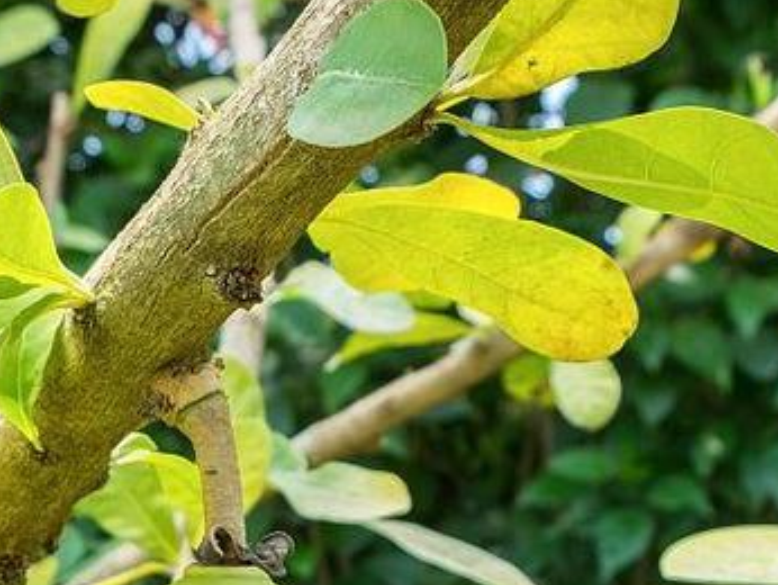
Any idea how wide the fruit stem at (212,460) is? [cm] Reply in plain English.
Looks like 1.0 centimetres.
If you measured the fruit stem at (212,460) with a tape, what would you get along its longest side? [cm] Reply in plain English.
I'd put the fruit stem at (212,460) at 4.8 centimetres.
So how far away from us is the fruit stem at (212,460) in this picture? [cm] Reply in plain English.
70.2 centimetres, roughly.
